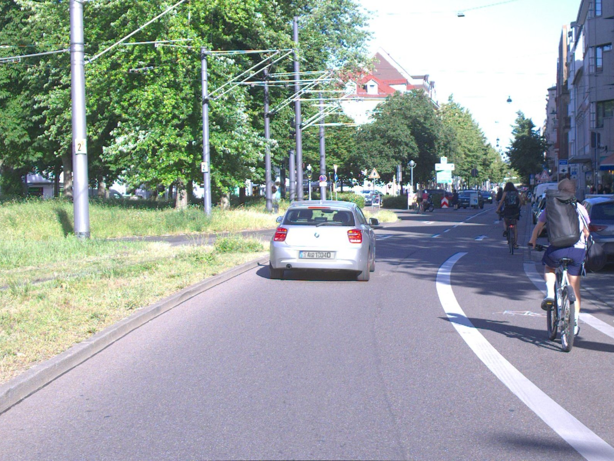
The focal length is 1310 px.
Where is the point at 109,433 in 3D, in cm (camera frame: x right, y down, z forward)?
(-128, 130, 849)

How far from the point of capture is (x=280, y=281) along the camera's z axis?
22912 mm

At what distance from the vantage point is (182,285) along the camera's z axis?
68.6 ft

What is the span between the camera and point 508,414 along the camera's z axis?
9.56 m

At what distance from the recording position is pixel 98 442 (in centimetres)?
823

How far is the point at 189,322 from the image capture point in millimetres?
15875

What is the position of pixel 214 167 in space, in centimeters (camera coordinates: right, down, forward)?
(-367, -249, 5228)

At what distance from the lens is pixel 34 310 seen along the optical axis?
15.5 meters

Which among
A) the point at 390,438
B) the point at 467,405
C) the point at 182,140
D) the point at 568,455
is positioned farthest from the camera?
the point at 182,140

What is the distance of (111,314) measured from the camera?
1527 centimetres

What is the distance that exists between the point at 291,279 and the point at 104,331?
31.5 ft

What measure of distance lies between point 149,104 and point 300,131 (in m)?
12.2

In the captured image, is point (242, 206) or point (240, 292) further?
point (242, 206)

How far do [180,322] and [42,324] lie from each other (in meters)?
2.01

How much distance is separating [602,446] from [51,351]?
18.7 ft

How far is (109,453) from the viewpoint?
7771 millimetres

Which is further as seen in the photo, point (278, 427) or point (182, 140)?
point (182, 140)

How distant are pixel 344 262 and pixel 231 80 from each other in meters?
34.8

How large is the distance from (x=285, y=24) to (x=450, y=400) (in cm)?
5573

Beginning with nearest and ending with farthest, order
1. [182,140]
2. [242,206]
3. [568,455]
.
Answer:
[568,455]
[182,140]
[242,206]

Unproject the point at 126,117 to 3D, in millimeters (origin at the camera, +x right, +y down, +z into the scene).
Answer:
(-9140, -5680, 66555)

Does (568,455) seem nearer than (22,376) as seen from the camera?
Yes

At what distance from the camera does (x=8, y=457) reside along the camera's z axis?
7.67 m
